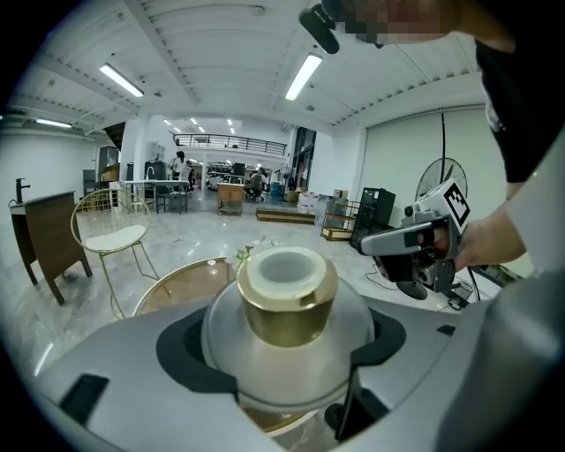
Question: Camera-to-spot at x=358, y=152 range?
Answer: Its depth is about 2.64 meters.

Question: Please estimate how far the spot at x=358, y=152 lies from the spot at x=172, y=207.
Answer: About 5.04 meters apart.

Question: How far from the camera would you say the spot at x=204, y=246 is?
Answer: I'd estimate 1.55 meters.

Question: Could you estimate how far the spot at x=172, y=207 is from the camera?
Answer: Somewhere near 3.10 meters.

Question: From the camera, how far is the spot at x=350, y=193?
Answer: Maybe 2.94 meters.

Question: Depth to the spot at x=317, y=109, please.
Answer: Roughly 2.66 meters from the viewpoint.

Question: Between the spot at x=349, y=141 and the spot at x=399, y=298, what's closest to the camera?
Answer: The spot at x=399, y=298, by the look of it.

Question: Could you tell me how far apart the spot at x=399, y=298 and the spot at x=350, y=193 really are?
Answer: Roughly 2.50 meters.

